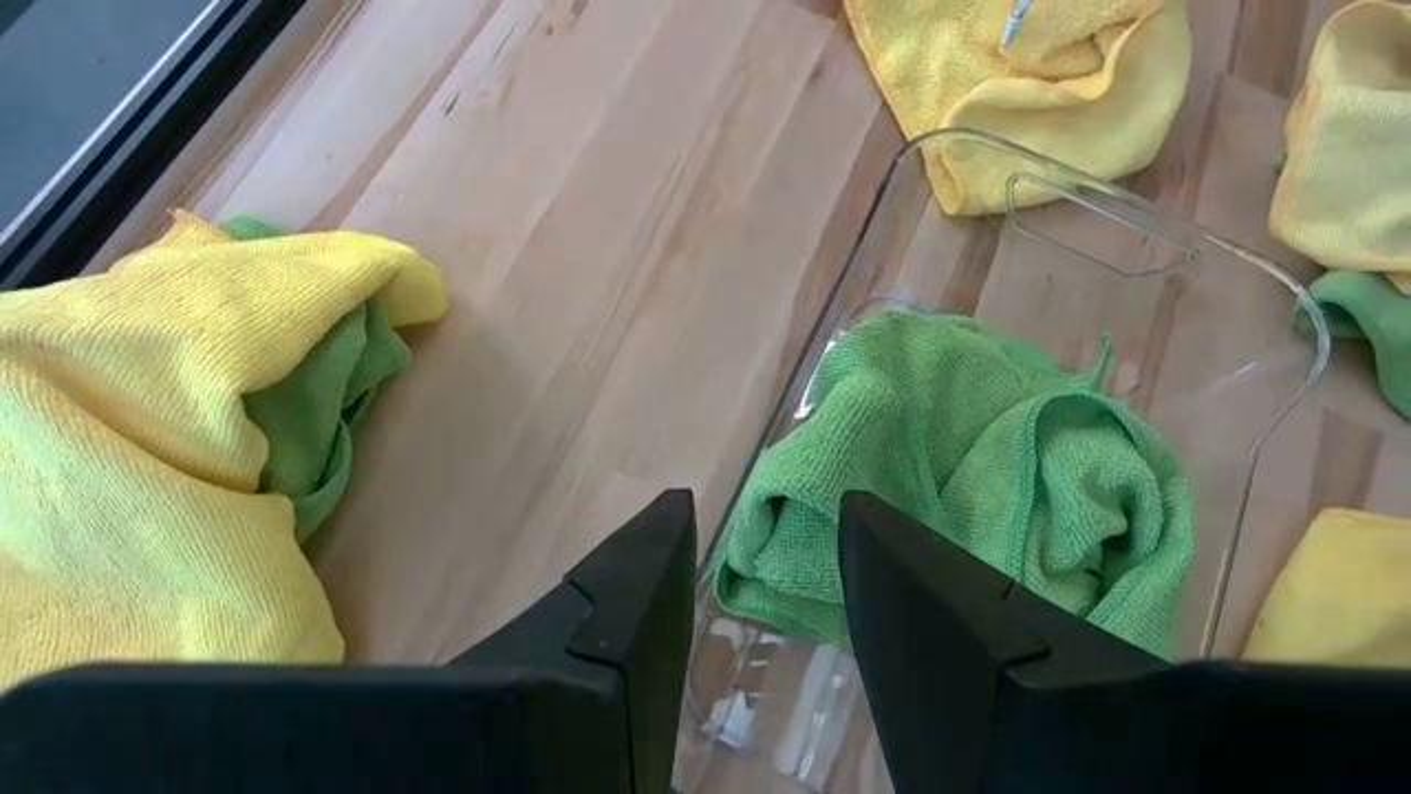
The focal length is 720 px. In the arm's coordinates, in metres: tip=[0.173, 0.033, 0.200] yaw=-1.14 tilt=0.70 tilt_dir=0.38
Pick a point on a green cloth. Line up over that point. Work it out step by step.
Green cloth: at (305, 411)
Going straight down, the gripper lands at: (719, 610)
Gap right in the picture ~ -0.159 m
Gap up in the picture ~ 0.071 m
Picture right, in the arm's axes = (cos(yaw), sin(yaw)) = (cos(-1.14), sin(-1.14)) = (0.418, -0.909)
Picture up, in the arm's axes = (-sin(yaw), cos(yaw)) = (0.909, 0.418)
Move = gap right * picture right + gap up * picture up = -0.159 * (0.418, -0.909) + 0.071 * (0.909, 0.418) = (-0.002, 0.174) m
Target = tip + move = (0.173, 0.033) + (-0.002, 0.174) = (0.171, 0.207) m
Distance to move = sqrt((-0.002)**2 + 0.174**2) = 0.174 m
Lined up to begin with (within 0.02 m)? 0.174 >= 0.02, so no
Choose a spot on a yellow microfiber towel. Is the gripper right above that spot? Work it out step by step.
Yellow microfiber towel: at (1334, 618)
Going straight down, the gripper lands at: (719, 610)
Gap right in the picture ~ 0.269 m
Gap up in the picture ~ -0.002 m
Picture right, in the arm's axes = (cos(yaw), sin(yaw)) = (cos(-1.14), sin(-1.14)) = (0.418, -0.909)
Picture up, in the arm's axes = (-sin(yaw), cos(yaw)) = (0.909, 0.418)
Move = gap right * picture right + gap up * picture up = 0.269 * (0.418, -0.909) + (-0.002) * (0.909, 0.418) = (0.111, -0.245) m
Target = tip + move = (0.173, 0.033) + (0.111, -0.245) = (0.284, -0.212) m
Distance to move = sqrt(0.111**2 + (-0.245)**2) = 0.269 m
Lined up (within 0.02 m)? 0.269 >= 0.02, so no
